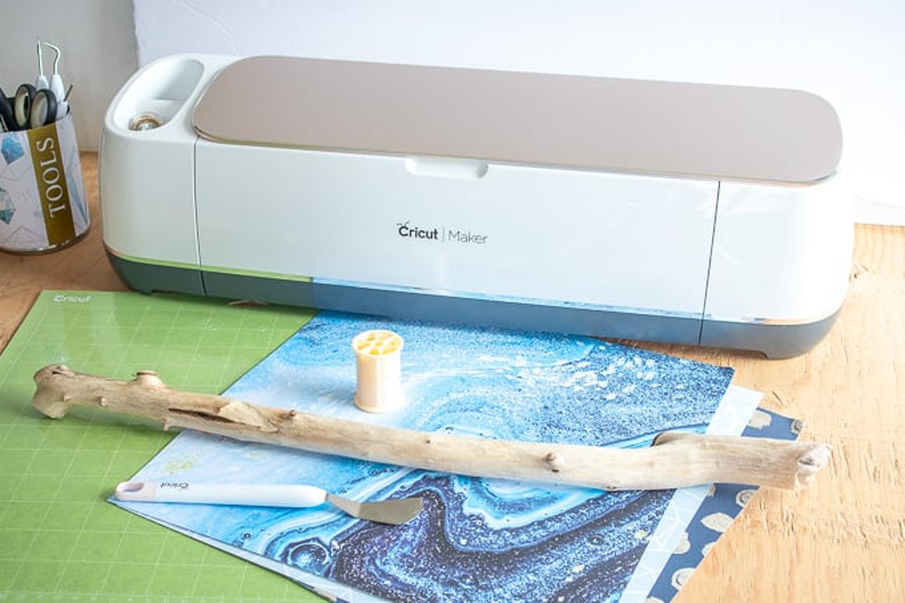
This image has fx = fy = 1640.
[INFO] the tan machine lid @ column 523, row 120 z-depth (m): 1.2
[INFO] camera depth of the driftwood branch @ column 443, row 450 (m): 1.1
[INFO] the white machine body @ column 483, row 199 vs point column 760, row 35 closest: white machine body @ column 483, row 199
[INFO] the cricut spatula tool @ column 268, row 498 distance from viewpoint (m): 1.1
